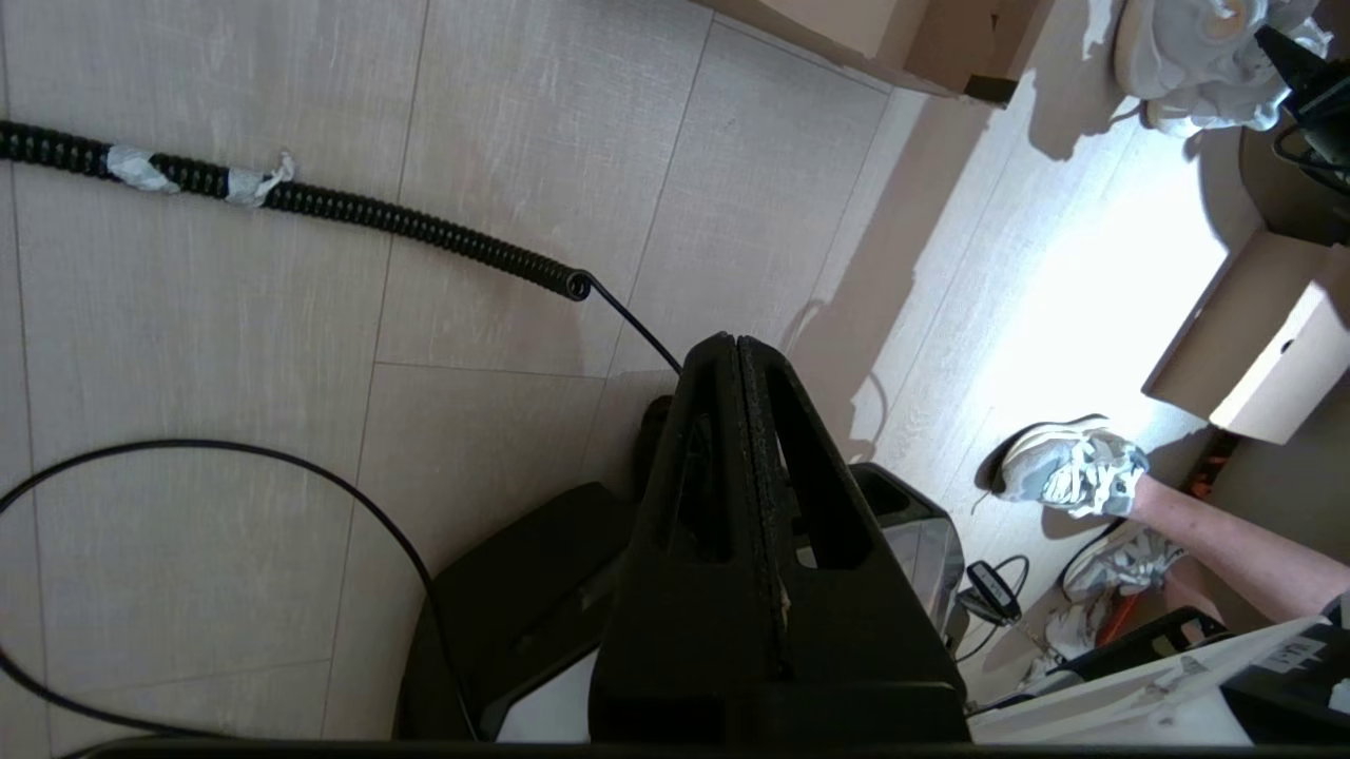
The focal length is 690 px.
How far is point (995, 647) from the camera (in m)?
1.34
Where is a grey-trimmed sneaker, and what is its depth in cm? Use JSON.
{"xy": [1071, 467], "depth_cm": 97.9}
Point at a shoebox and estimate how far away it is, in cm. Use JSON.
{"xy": [934, 45], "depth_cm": 59.2}
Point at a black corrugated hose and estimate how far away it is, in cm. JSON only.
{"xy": [39, 146], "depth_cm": 38.1}
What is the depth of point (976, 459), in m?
1.00
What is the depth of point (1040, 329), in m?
0.92
